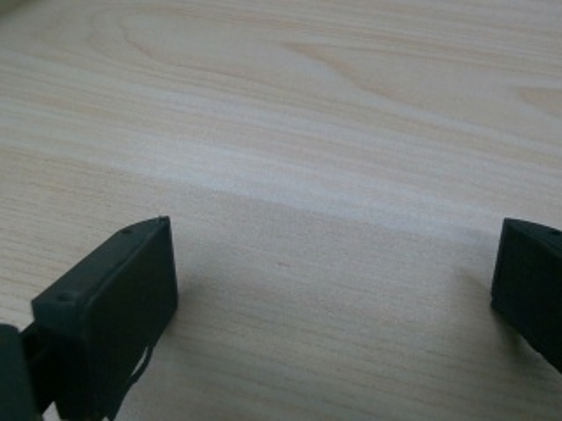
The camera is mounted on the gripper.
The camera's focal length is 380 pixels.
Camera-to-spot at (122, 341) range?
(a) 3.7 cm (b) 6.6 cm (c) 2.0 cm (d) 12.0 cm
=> (b)
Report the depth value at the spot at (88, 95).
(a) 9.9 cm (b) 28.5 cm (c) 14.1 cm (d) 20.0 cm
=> (c)
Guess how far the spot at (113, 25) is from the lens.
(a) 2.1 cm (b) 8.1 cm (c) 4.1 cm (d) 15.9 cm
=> (d)
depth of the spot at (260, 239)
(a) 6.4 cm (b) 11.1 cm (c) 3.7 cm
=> (b)
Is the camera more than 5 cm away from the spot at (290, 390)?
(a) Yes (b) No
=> (a)
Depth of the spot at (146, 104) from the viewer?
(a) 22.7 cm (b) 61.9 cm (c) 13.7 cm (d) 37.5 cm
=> (c)
